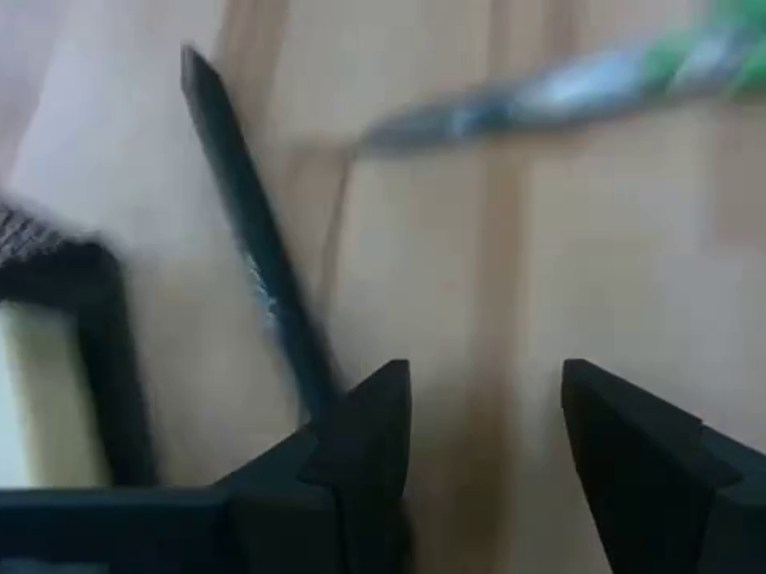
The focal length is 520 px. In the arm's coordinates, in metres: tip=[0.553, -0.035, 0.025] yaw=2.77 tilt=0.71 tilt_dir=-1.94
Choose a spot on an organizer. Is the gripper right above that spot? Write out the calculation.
Organizer: pixel (35, 287)
Where the gripper would land: (486, 386)
Offset right in the image ~ -0.095 m
Offset up in the image ~ 0.019 m
Image right, in the arm's axes = (cos(yaw), sin(yaw)) = (cos(2.77), sin(2.77)) = (-0.932, 0.363)
Image up, in the arm's axes = (-sin(yaw), cos(yaw)) = (-0.363, -0.932)
Move = offset right * image right + offset up * image up = -0.095 * (-0.932, 0.363) + 0.019 * (-0.363, -0.932) = (0.082, -0.052) m
Goal = tip + move = (0.553, -0.035) + (0.082, -0.052) = (0.635, -0.087) m
Distance to move = sqrt(0.082**2 + (-0.052)**2) = 0.097 m
Lined up (within 0.02 m)? 0.097 >= 0.02, so no
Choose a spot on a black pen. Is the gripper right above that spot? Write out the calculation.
Black pen: pixel (267, 260)
Where the gripper would land: (486, 386)
Offset right in the image ~ -0.050 m
Offset up in the image ~ 0.029 m
Image right, in the arm's axes = (cos(yaw), sin(yaw)) = (cos(2.77), sin(2.77)) = (-0.932, 0.363)
Image up, in the arm's axes = (-sin(yaw), cos(yaw)) = (-0.363, -0.932)
Move = offset right * image right + offset up * image up = -0.050 * (-0.932, 0.363) + 0.029 * (-0.363, -0.932) = (0.036, -0.045) m
Goal = tip + move = (0.553, -0.035) + (0.036, -0.045) = (0.589, -0.080) m
Distance to move = sqrt(0.036**2 + (-0.045)**2) = 0.058 m
Lined up (within 0.02 m)? 0.058 >= 0.02, so no
